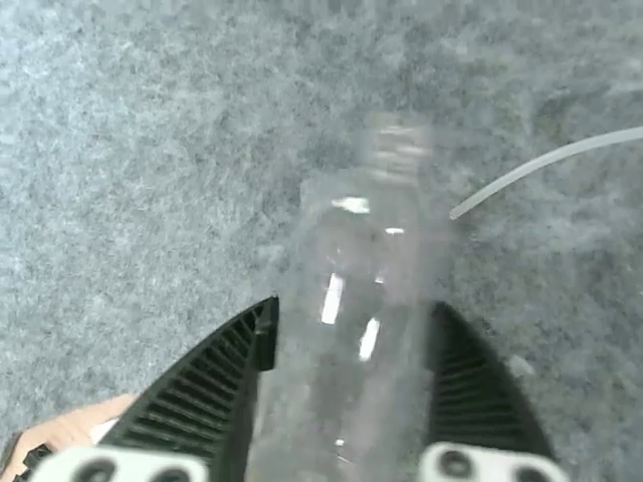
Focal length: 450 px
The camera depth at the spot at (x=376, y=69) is 15.4 cm.
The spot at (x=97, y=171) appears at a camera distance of 18.1 cm.
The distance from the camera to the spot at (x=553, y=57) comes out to 14.0 cm.
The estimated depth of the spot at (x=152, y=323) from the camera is 17.6 cm.
